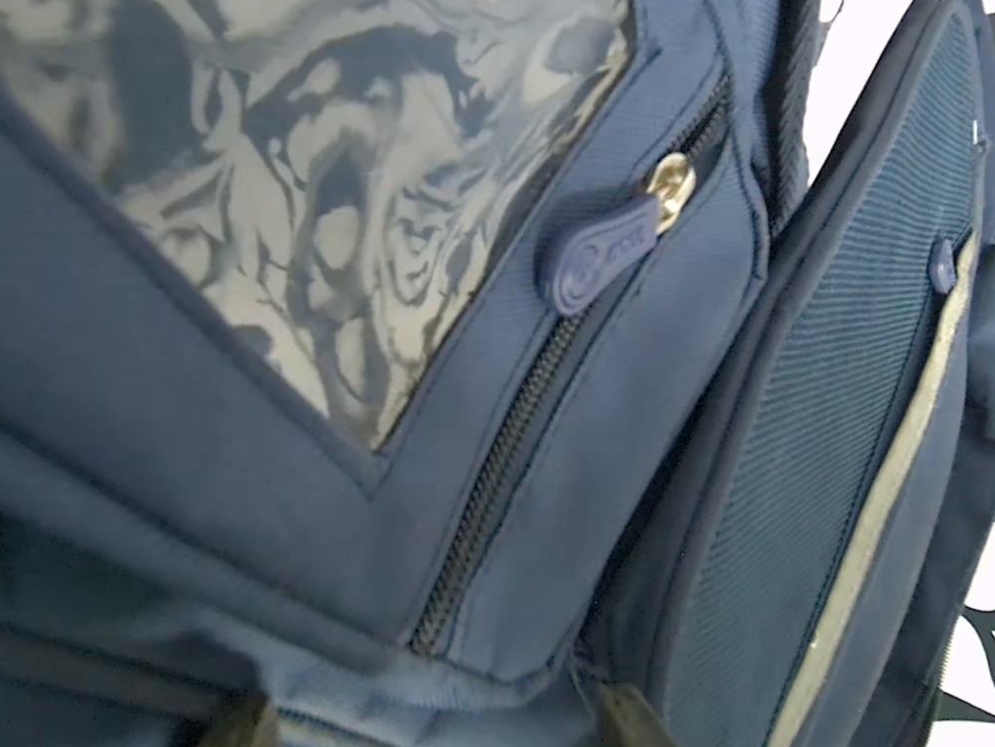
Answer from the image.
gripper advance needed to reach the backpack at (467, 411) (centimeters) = 3.2
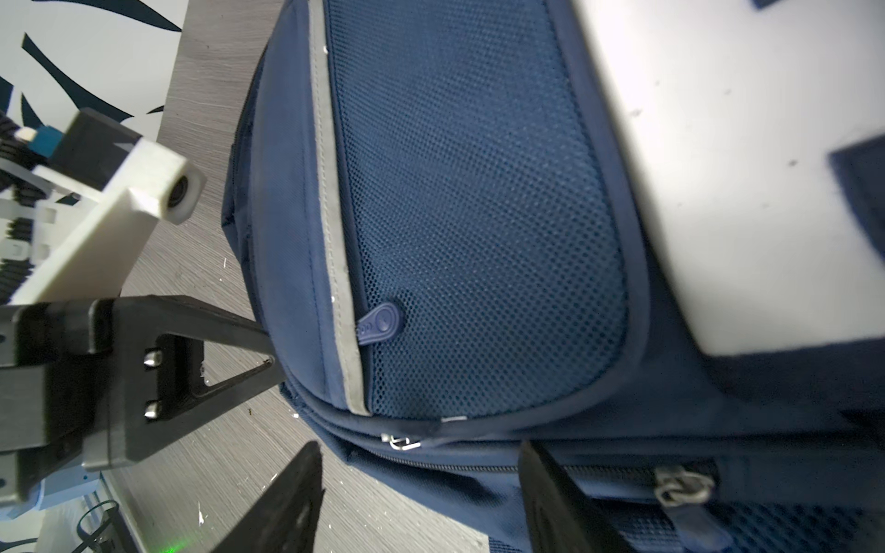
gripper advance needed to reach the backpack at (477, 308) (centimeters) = 2.1
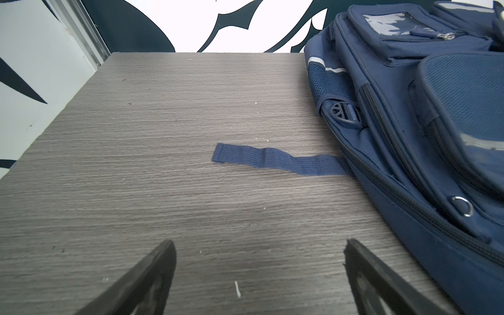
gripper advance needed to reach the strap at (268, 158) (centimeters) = 11.5
